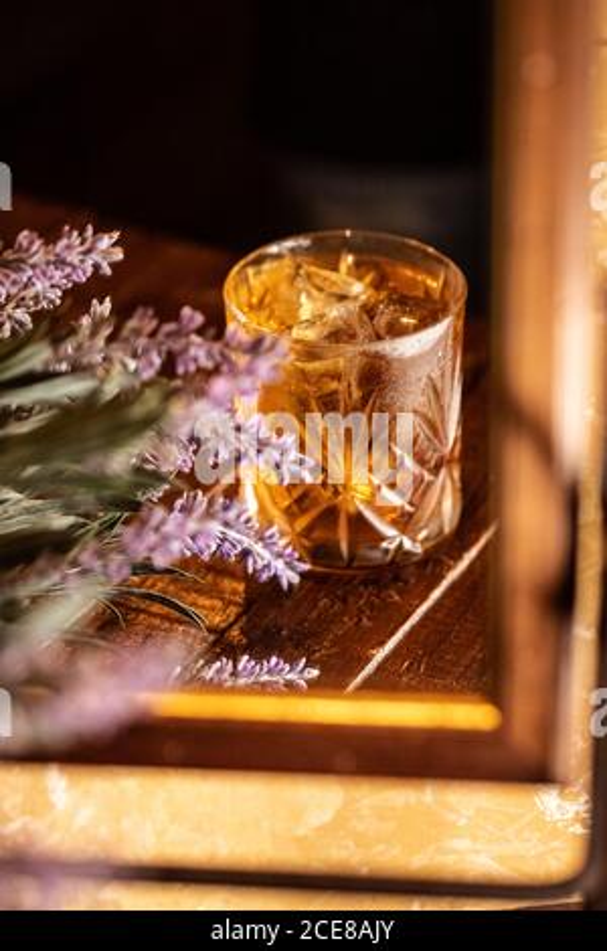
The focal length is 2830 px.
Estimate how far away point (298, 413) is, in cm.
92.2
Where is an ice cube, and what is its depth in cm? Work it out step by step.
Pixel: (336, 326)
Opposite edges: (292, 332), (369, 322)
Span in pixels = sqrt((369 - 292)^2 + (332 - 322)^2) = 78 px
Physical span ≈ 2.6 cm
Distance = focal length * physical span / span in pixels = 2830 * 2.6 / 78 = 94.3 cm
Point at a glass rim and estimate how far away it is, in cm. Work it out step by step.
Pixel: (347, 235)
Opposite edges: (223, 292), (466, 280)
Span in pixels = sqrt((466 - 223)^2 + (292 - 280)^2) = 243 px
Physical span ≈ 8.4 cm
Distance = focal length * physical span / span in pixels = 2830 * 8.4 / 243 = 97.8 cm
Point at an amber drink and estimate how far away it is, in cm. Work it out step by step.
Pixel: (363, 389)
Opposite edges: (342, 231), (383, 563)
Span in pixels = sqrt((383 - 342)^2 + (563 - 231)^2) = 335 px
Physical span ≈ 11.0 cm
Distance = focal length * physical span / span in pixels = 2830 * 11.0 / 335 = 92.9 cm
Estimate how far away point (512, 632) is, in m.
0.84
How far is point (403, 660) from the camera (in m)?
0.91
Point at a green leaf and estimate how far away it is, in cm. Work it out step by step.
Pixel: (162, 601)
Opposite edges: (114, 587), (205, 622)
Span in pixels = sqrt((205 - 114)^2 + (622 - 587)^2) = 97 px
Physical span ≈ 3.1 cm
Distance = focal length * physical span / span in pixels = 2830 * 3.1 / 97 = 90.4 cm
